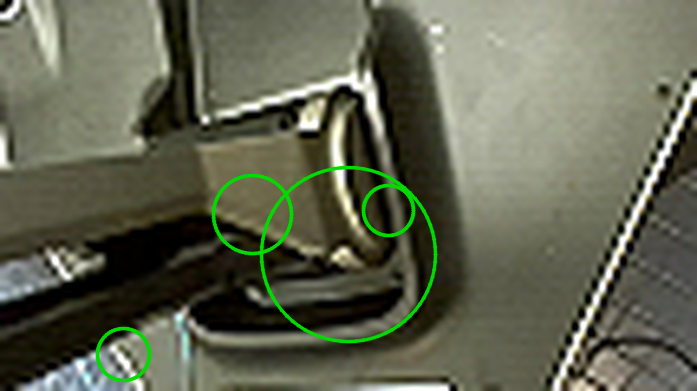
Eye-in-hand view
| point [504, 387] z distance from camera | 0.38 meters |
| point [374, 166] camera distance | 0.39 meters |
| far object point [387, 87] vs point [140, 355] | Point [140, 355] |
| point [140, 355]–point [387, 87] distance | 0.33 meters |
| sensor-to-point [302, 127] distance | 0.36 meters |
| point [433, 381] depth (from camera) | 0.40 meters |
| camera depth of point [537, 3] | 0.36 meters |
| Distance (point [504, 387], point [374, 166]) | 0.18 meters |
